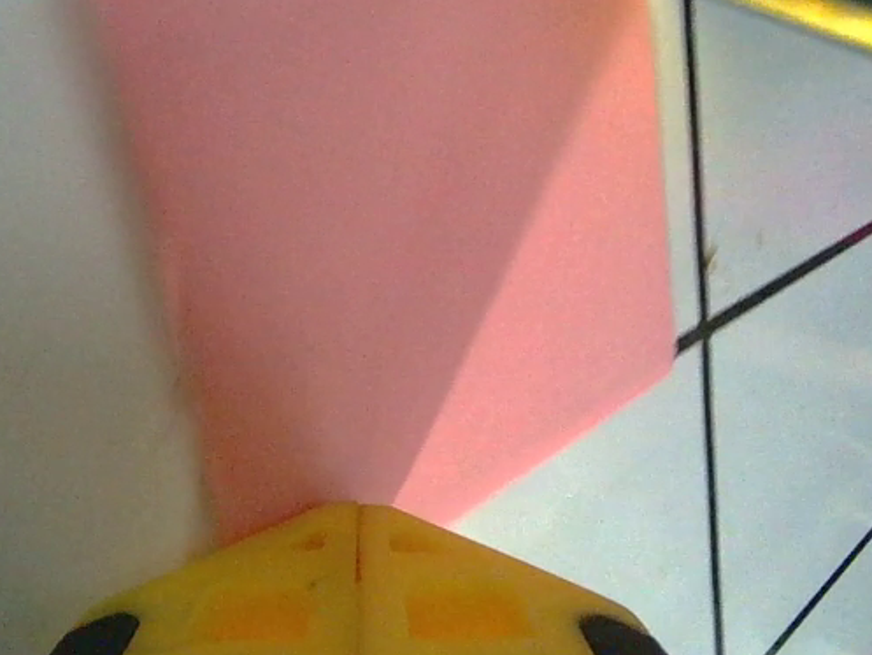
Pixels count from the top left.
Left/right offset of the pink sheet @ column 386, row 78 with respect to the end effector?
0.4 centimeters right
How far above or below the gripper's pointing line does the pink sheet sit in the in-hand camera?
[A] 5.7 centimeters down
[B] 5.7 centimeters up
[B]
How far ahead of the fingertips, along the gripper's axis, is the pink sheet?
2.4 centimeters
